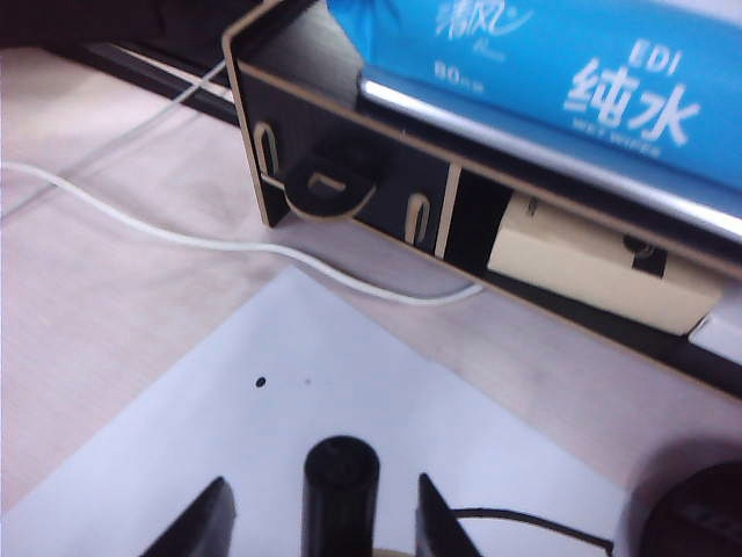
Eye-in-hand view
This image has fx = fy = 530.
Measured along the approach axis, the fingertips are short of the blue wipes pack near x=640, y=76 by 102mm.
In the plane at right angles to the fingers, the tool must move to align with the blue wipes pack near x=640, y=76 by 83mm to the right and 51mm up.
